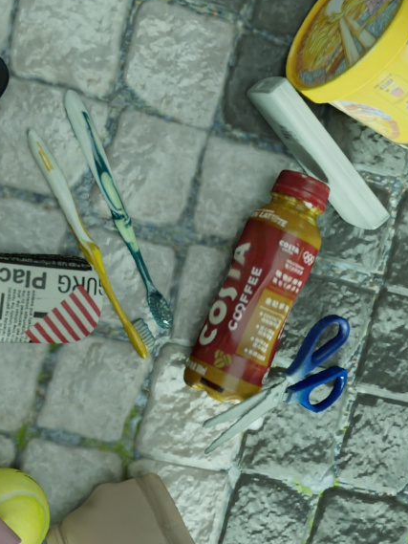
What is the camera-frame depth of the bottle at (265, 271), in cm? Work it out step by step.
Edges: (310, 176), (215, 399)
Physical span across the line of sight ~ 17.9 cm
Apparent span = sqrt((310 - 215)**2 + (399 - 176)**2) = 242 px
Focal length ~ 880 px
Depth = focal length * physical span / apparent span = 880 * 17.9 / 242 = 65.1 cm
